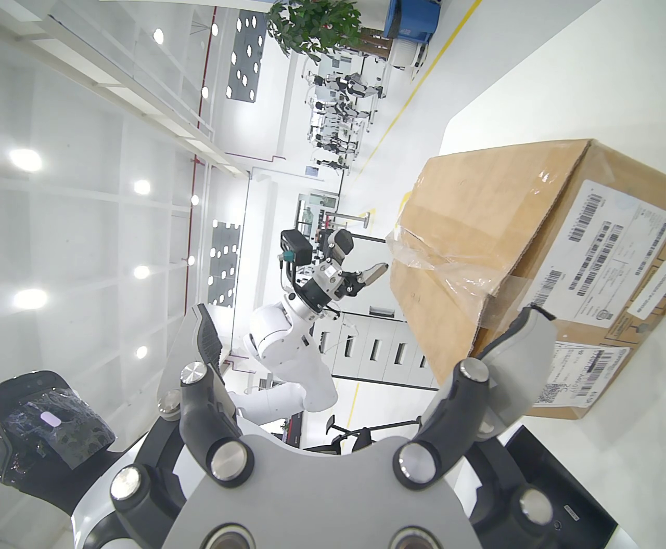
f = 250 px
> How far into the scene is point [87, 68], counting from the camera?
2.93m.
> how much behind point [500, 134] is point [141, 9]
2.99m.
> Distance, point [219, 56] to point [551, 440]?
7.48m.
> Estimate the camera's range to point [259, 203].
5.97m.
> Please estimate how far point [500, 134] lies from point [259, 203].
6.02m.
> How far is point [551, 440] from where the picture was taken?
0.31m.
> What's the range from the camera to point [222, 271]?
6.25m.
